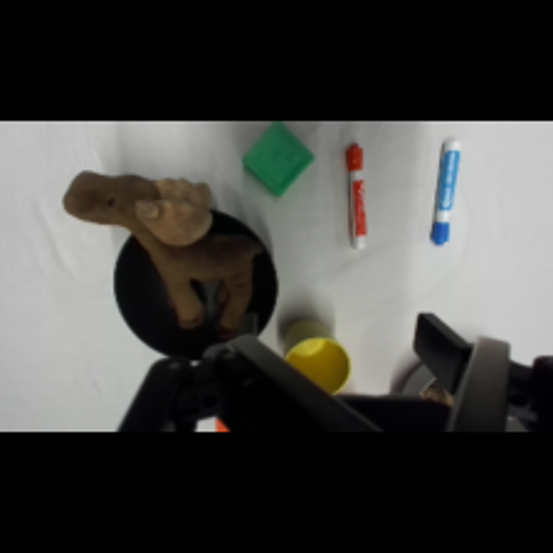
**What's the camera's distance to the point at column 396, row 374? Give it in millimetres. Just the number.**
455

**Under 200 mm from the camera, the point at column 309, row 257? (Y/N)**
N

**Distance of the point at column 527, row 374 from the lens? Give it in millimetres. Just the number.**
103

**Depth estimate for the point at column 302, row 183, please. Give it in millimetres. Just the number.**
376

